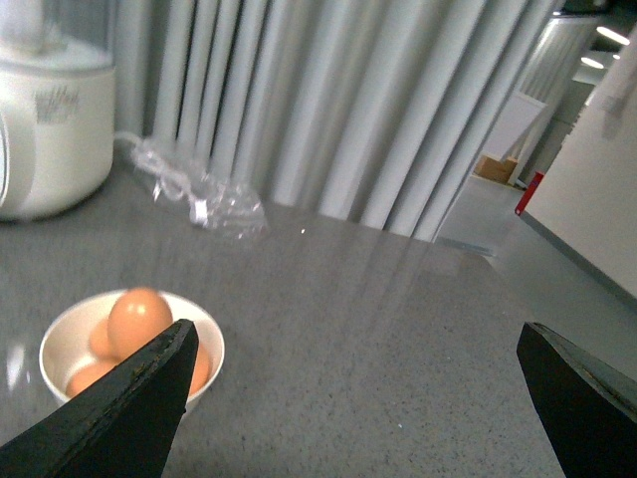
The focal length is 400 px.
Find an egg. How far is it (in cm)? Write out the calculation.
Location: (140, 316)
Endpoints: (109, 338), (162, 297)
Span in pixels = √((162 - 109)² + (338 - 297)²) = 67 px
Physical span ≈ 4.4 cm
Distance from the camera = focal length × physical span / span in pixels = 400 × 4.4 / 67 = 26.3 cm
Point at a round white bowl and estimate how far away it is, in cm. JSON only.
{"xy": [65, 353], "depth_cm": 28.2}
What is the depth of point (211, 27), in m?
0.552
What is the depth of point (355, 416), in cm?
34.4
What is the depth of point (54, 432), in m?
0.063
